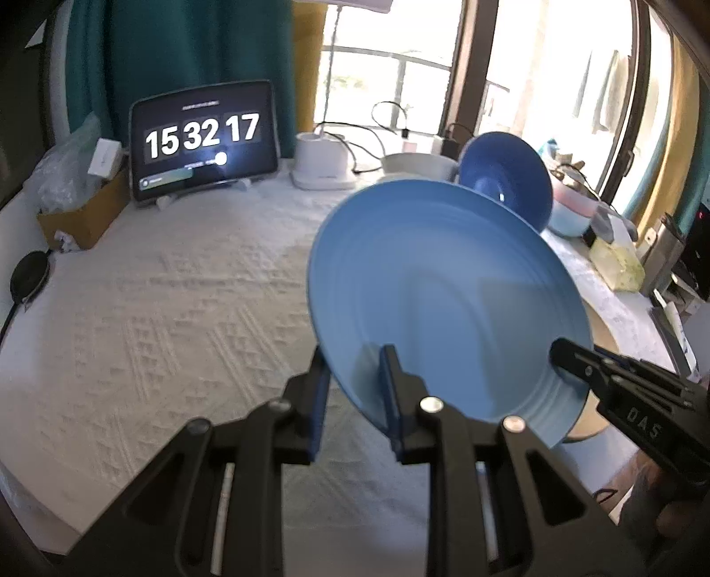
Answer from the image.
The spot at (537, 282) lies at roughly 17.2 cm from the camera.
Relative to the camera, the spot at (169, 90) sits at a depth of 28.9 cm.
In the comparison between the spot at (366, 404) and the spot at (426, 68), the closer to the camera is the spot at (366, 404).
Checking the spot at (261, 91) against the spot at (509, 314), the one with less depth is the spot at (509, 314).
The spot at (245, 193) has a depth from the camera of 36.8 cm.
